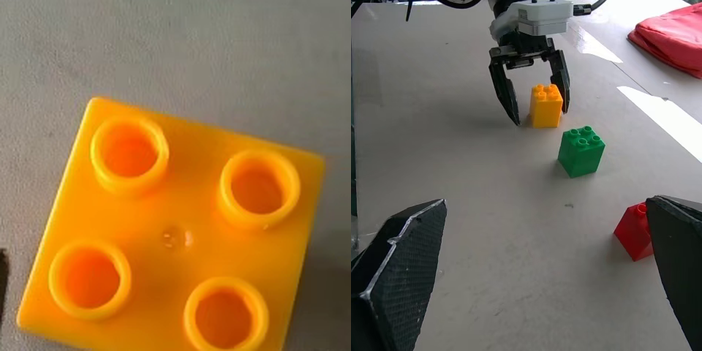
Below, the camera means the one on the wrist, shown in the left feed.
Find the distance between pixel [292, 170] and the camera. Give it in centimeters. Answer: 8.3 centimeters.
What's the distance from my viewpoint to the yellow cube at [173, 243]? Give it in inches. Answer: 3.3 inches.
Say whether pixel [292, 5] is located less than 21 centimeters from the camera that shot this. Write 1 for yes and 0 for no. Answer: 1
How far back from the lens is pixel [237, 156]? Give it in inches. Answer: 3.3 inches.
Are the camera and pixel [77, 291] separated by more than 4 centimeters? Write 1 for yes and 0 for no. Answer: 1
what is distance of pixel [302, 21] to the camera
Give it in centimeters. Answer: 11.7 centimeters.
